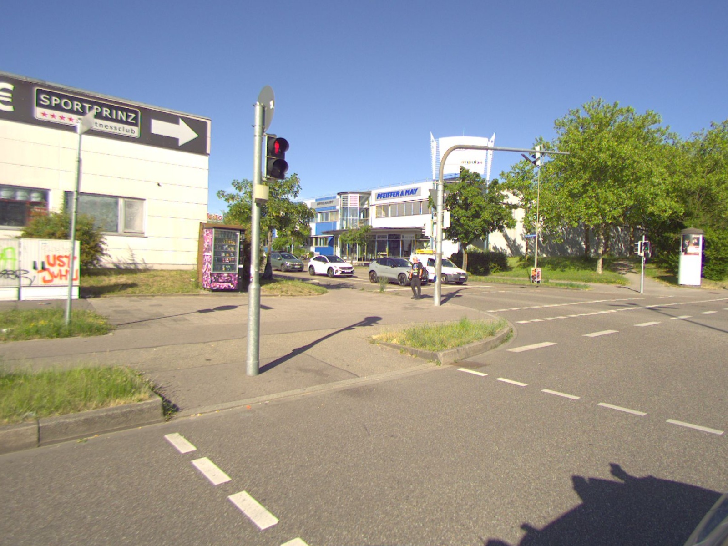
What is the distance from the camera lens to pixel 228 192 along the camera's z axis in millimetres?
17706

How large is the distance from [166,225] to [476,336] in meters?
13.8

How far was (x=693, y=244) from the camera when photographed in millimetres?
31712

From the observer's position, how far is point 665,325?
11.7m

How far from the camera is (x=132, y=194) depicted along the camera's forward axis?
55.6 feet

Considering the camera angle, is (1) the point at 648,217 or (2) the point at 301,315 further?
(1) the point at 648,217

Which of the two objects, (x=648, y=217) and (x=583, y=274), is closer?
(x=583, y=274)

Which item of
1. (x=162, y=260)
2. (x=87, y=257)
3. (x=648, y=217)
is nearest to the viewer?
(x=87, y=257)

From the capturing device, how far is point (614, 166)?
3887cm

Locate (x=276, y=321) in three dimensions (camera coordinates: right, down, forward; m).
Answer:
(-1.90, 1.02, 9.89)

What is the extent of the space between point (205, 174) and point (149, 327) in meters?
11.3

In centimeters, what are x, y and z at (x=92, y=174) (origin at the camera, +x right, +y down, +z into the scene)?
(-953, -334, 1614)

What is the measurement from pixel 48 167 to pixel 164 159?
3.68 m

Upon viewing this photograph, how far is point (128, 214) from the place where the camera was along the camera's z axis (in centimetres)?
1696

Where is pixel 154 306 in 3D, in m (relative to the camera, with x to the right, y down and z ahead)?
(-5.00, 0.78, 10.95)

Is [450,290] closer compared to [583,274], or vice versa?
[450,290]

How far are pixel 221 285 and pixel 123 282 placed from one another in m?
2.72

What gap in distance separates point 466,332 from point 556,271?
35.2 metres

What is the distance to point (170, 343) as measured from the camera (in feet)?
24.0

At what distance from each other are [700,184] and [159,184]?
1619 inches

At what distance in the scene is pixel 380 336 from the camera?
337 inches

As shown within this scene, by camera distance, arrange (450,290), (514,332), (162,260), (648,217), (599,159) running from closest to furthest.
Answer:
(514,332) < (162,260) < (450,290) < (599,159) < (648,217)

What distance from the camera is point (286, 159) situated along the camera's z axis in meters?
6.15
